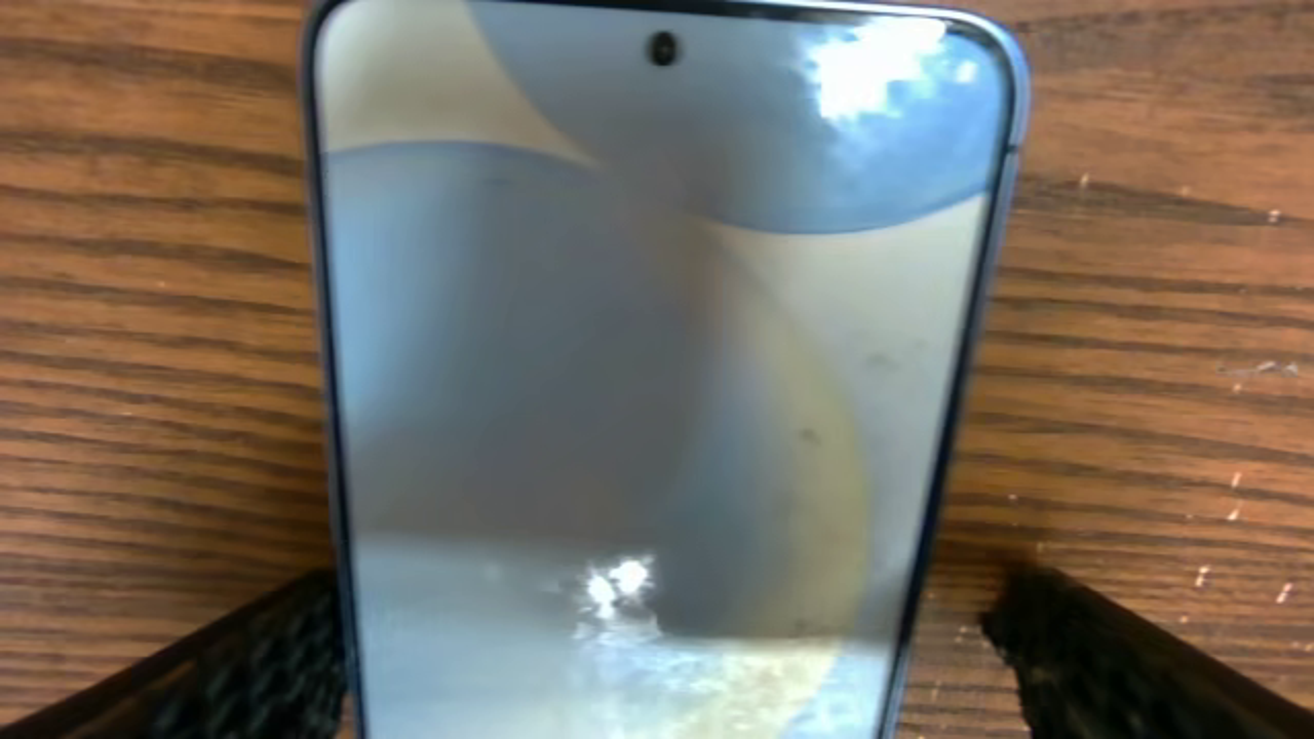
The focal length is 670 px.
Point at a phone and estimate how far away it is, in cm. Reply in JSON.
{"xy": [660, 198], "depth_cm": 7.7}
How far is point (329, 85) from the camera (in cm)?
7.4
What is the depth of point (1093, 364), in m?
0.086
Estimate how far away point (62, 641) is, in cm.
9.9
